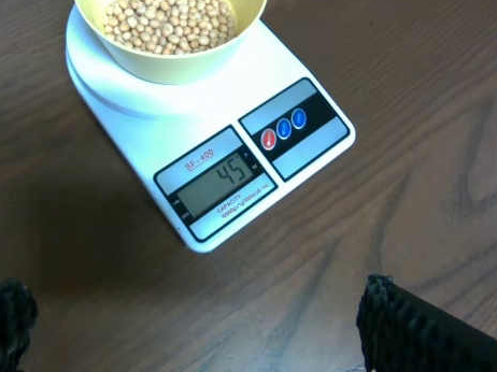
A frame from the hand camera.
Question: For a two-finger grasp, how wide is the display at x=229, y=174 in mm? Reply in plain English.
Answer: 20 mm or so.

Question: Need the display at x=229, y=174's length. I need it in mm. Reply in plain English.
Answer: 51 mm or so.

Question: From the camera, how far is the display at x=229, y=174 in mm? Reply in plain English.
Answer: It's roughly 239 mm from the lens.

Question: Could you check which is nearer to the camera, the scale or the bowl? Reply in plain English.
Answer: The bowl is closest.

